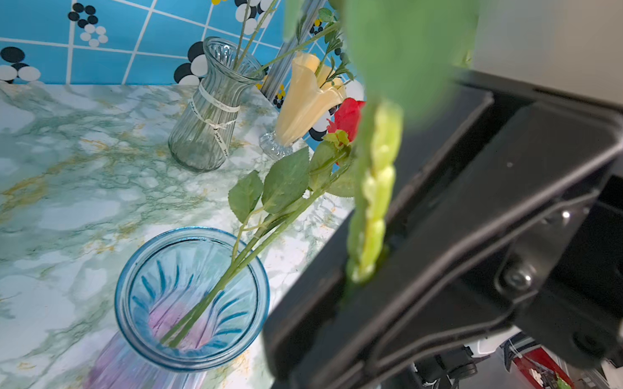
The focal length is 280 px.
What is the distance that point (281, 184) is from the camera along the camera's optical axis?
246 millimetres

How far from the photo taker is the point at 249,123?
0.781 m

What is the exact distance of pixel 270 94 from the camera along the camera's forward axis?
95.0 cm

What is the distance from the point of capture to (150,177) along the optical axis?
1.693ft

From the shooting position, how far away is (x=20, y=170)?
41.7cm

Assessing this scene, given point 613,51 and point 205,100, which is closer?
point 613,51

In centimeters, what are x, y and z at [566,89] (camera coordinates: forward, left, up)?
(7.6, -7.7, 3.0)

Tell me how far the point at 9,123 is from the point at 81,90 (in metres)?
0.133

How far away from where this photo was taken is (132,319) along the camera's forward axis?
0.614 ft

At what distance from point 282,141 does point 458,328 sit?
26.57 inches

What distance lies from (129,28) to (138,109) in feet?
0.441

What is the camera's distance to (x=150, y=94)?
644 mm

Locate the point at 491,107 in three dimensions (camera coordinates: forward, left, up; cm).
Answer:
(7.6, -5.2, 2.4)

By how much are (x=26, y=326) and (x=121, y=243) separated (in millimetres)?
121

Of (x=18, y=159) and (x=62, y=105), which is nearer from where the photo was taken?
(x=18, y=159)

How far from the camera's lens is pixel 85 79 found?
1.838 feet

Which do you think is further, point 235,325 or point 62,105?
point 62,105
